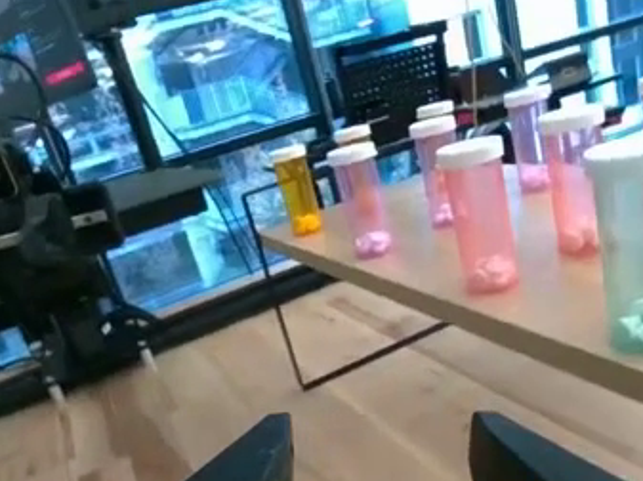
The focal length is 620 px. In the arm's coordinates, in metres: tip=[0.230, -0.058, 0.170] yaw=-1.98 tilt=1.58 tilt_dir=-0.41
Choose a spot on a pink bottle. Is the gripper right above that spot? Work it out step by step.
Pink bottle: at (470, 159)
Going straight down, the gripper lands: below the image
Offset right in the image ≈ 0.048 m
Offset up in the image ≈ 0.151 m
Image right, in the arm's axes = (cos(yaw), sin(yaw)) = (cos(-1.98), sin(-1.98)) = (-0.398, -0.917)
Image up, in the arm's axes = (-sin(yaw), cos(yaw)) = (0.917, -0.398)
Move = offset right · image right + offset up · image up = 0.048 · (-0.398, -0.917) + 0.151 · (0.917, -0.398) = (0.119, -0.104) m
Target = tip + move = (0.230, -0.058) + (0.119, -0.104) = (0.349, -0.162) m
Length of the move = √(0.119² + (-0.104)²) = 0.158 m
Lined up (within 0.02 m)? 0.158 ≥ 0.02, so no
